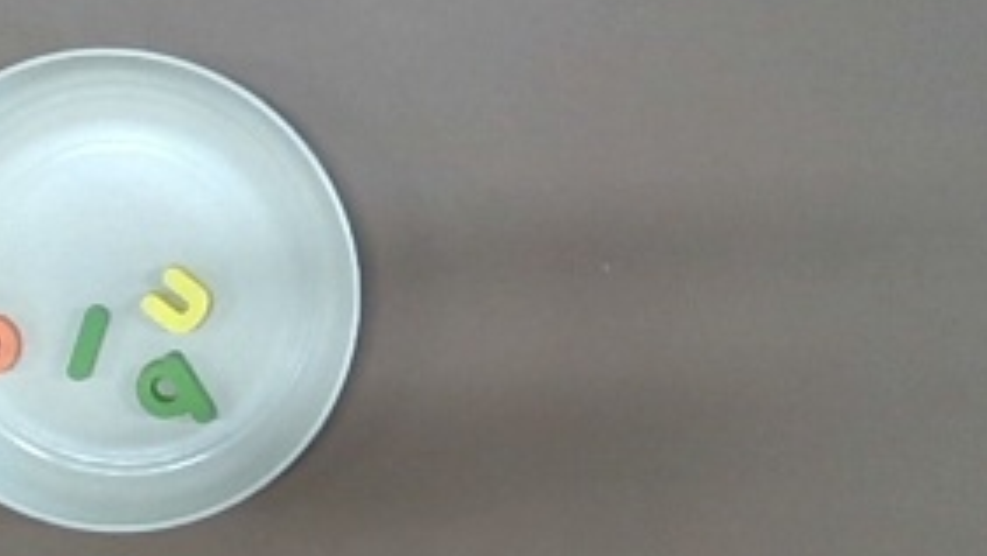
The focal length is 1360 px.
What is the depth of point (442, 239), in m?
0.56
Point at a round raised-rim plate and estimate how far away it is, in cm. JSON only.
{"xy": [85, 173], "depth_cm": 55.6}
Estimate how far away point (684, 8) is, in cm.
54.2
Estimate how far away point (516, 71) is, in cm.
54.8
